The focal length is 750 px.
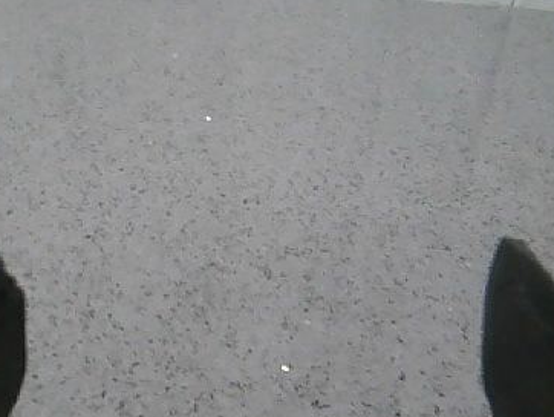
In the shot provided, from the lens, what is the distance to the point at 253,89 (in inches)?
21.50

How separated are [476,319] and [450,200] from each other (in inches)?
3.97

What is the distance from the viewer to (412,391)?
32.3cm

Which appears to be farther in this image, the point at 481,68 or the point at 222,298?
the point at 481,68

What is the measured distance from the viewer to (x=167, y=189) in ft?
1.423

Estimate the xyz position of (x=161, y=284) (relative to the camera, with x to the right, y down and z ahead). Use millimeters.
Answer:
(-56, 36, 367)

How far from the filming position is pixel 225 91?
0.541 meters

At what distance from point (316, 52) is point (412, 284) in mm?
285

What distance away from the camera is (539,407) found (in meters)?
0.096

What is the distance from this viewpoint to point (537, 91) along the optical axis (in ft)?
1.885

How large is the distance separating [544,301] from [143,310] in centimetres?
27.5

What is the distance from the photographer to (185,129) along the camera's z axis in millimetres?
491

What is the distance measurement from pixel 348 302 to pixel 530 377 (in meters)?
0.268

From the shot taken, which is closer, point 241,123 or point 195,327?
point 195,327

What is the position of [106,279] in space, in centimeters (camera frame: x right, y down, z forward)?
(-8.3, 3.4, 36.7)

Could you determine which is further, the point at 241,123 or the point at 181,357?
the point at 241,123

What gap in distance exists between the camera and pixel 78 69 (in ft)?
1.825

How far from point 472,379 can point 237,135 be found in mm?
228

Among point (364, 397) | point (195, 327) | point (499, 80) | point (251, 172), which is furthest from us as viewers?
point (499, 80)

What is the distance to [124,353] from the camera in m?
0.330

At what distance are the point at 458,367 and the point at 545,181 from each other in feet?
0.587

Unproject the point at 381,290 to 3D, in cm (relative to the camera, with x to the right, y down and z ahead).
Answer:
(5.2, 4.0, 37.4)

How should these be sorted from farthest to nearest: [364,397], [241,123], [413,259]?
[241,123] > [413,259] > [364,397]
